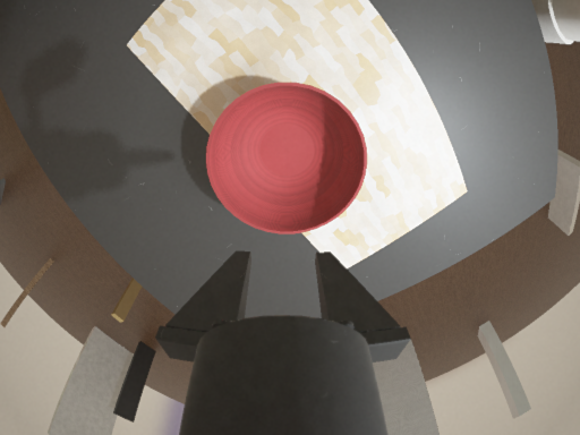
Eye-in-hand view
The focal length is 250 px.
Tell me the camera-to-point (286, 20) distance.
18.1 centimeters
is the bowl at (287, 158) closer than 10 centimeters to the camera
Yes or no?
No
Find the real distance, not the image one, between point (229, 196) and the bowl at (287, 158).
7.2 centimeters
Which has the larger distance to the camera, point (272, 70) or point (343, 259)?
Point (343, 259)
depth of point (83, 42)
16.6 centimeters
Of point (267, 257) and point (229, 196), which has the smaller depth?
Point (229, 196)
